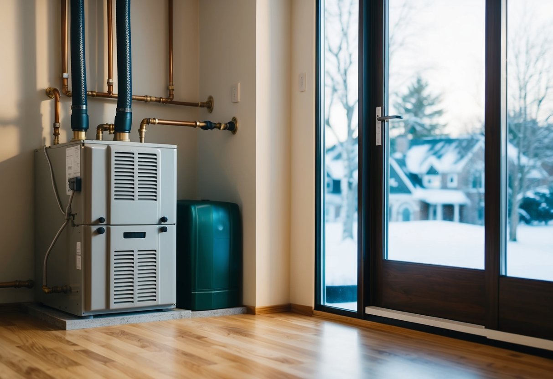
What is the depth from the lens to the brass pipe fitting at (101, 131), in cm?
349.2
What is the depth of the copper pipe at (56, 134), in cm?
347.9
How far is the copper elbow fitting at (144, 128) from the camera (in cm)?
359.8
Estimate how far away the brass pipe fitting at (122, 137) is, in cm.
336.1
